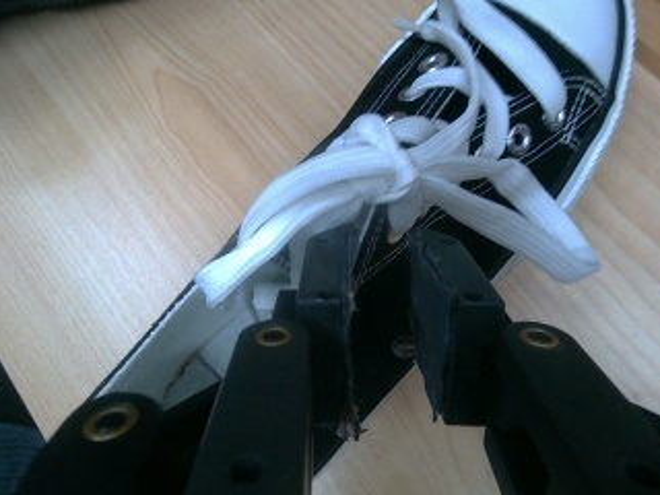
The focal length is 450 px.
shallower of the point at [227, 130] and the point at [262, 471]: The point at [262, 471].
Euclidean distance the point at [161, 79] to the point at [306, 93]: 7.1 cm.
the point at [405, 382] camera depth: 17.2 cm.
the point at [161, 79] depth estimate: 21.5 cm.
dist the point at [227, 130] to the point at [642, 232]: 18.3 cm.
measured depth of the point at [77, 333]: 18.7 cm.
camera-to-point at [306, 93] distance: 20.8 cm.
